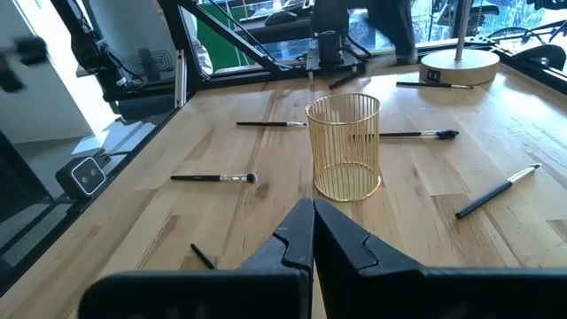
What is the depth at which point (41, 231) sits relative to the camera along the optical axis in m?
0.365

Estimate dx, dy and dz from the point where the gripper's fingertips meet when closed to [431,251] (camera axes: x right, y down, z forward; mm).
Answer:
(119, 65, 154)

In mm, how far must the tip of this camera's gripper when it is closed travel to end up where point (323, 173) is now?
222

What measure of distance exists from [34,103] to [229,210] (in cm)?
287.9

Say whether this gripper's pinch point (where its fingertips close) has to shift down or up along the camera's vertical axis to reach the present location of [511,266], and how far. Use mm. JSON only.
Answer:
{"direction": "down", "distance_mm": 71}

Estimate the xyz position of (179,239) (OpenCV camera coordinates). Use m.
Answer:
(-0.124, 0.089, 0.323)

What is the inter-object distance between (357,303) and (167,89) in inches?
31.36

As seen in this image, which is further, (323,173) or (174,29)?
(174,29)

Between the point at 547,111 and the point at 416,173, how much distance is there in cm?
25.7

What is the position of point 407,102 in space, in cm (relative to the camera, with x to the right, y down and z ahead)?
(21.5, -10.5, 52.6)

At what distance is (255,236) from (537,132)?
0.401 metres

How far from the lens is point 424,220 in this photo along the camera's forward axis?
29.5 centimetres

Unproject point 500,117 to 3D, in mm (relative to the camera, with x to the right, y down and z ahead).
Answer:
(320, -65, 434)

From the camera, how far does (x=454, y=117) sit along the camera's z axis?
1.493 ft

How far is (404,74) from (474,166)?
1.155 feet

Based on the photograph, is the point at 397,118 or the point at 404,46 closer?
the point at 404,46

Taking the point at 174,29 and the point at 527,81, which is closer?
the point at 527,81

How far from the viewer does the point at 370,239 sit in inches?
2.87

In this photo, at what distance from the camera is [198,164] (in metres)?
0.451

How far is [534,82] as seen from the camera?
0.511 meters

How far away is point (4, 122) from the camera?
2342mm

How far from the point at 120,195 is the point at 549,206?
1.696 feet

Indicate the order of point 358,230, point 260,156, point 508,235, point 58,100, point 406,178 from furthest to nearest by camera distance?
1. point 58,100
2. point 260,156
3. point 406,178
4. point 508,235
5. point 358,230

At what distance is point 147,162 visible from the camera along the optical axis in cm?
48.1

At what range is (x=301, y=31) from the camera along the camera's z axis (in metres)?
1.083

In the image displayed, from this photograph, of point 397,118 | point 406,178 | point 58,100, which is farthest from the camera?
point 58,100

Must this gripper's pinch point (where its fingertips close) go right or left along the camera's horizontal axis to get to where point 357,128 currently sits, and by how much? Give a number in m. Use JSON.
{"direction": "right", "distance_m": 0.056}
